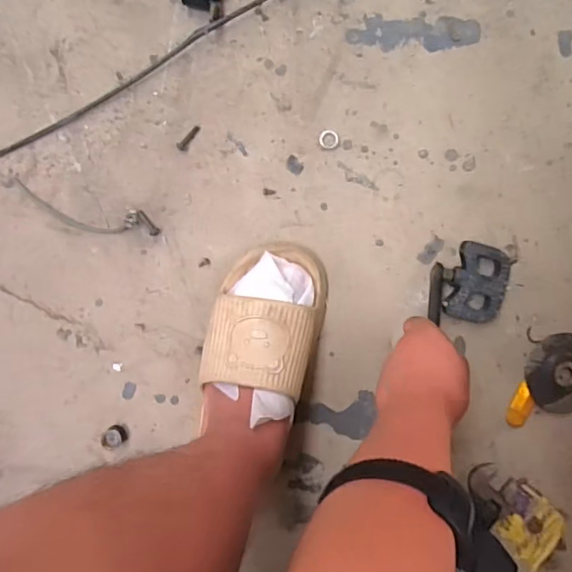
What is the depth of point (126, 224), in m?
0.57
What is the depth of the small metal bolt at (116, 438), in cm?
58.3
